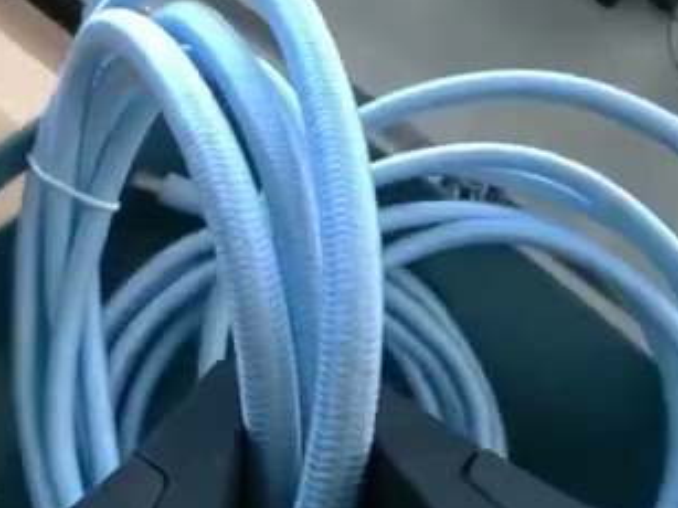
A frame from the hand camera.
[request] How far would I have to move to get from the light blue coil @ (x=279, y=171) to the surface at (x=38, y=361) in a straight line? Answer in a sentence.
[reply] The light blue coil @ (x=279, y=171) and the surface at (x=38, y=361) are 0.087 m apart.
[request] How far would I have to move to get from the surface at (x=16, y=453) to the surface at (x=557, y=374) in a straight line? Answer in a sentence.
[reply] The surface at (x=16, y=453) and the surface at (x=557, y=374) are 0.161 m apart.
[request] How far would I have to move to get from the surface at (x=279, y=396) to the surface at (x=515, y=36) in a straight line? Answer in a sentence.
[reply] The surface at (x=279, y=396) and the surface at (x=515, y=36) are 2.238 m apart.
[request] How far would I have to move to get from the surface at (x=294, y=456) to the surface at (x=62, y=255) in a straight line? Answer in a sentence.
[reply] The surface at (x=294, y=456) and the surface at (x=62, y=255) are 0.081 m apart.
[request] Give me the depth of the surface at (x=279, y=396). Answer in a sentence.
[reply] The estimated depth of the surface at (x=279, y=396) from the camera is 0.082 m.
